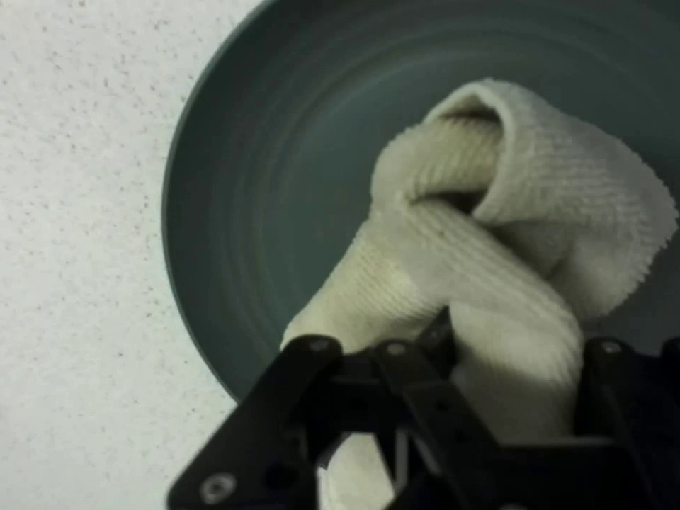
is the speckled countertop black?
No, it's white.
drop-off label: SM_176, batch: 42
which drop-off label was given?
SM_176
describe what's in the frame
A black gripper is at a crumpled off-white cloth lying on a dark grey-green round plate, on a white speckled surface.
Which has the larger distance to the camera, the spot at [346, 331] or the spot at [344, 27]?
spot at [344, 27]
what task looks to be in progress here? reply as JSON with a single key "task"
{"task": "handling a cloth on a plate, possibly wiping it"}
